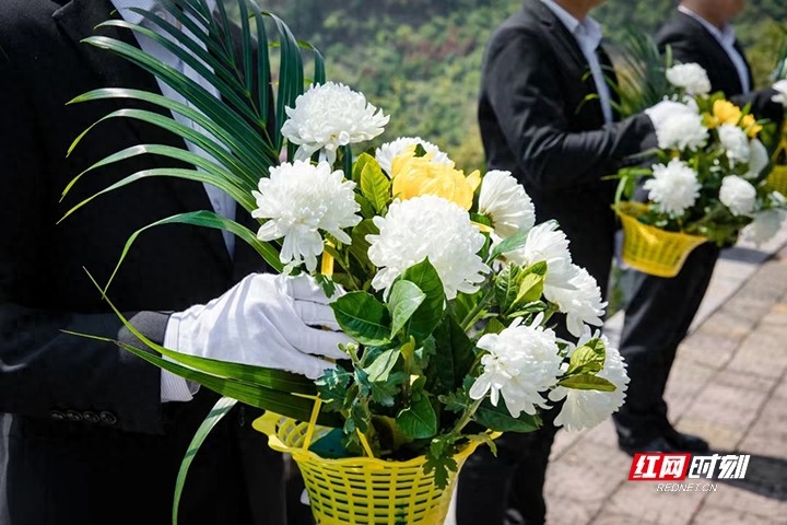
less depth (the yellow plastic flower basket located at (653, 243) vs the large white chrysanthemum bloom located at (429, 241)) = The large white chrysanthemum bloom
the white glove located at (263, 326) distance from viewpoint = 5.1 ft
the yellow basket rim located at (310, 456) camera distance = 4.9 ft
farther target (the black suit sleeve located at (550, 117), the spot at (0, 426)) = The black suit sleeve located at (550, 117)
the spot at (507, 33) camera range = 9.7 ft
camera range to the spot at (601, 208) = 10.4 ft
